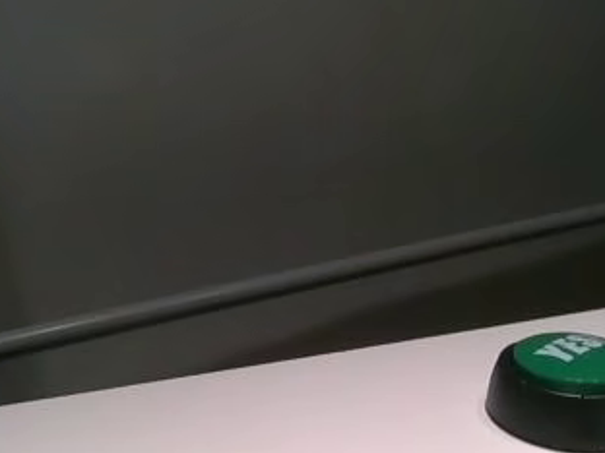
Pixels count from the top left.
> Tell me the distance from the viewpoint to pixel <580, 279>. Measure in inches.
43.3 in
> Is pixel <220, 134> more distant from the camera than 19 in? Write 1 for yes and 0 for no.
1
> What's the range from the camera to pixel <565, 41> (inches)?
39.6 in
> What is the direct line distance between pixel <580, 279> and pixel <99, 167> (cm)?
70.0 cm
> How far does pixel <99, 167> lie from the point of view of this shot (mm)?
767 mm
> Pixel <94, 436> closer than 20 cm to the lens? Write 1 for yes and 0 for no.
0
